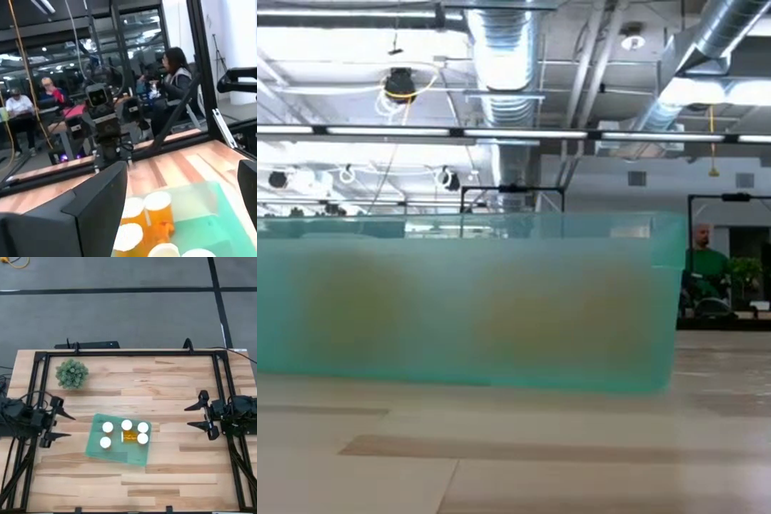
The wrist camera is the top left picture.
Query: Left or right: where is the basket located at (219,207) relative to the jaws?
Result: Right, I think.
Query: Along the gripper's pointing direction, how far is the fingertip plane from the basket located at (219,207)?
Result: Around 25.0 centimetres forward.
